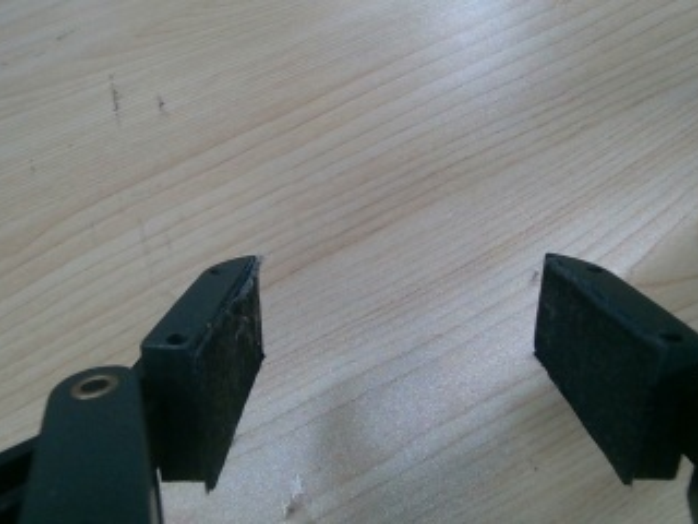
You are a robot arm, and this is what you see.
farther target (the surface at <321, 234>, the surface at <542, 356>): the surface at <321, 234>
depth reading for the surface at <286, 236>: 17.3 centimetres
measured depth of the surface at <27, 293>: 18.0 centimetres
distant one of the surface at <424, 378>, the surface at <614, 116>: the surface at <614, 116>
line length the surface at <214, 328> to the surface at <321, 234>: 9.8 centimetres
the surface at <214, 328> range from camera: 7.5 centimetres
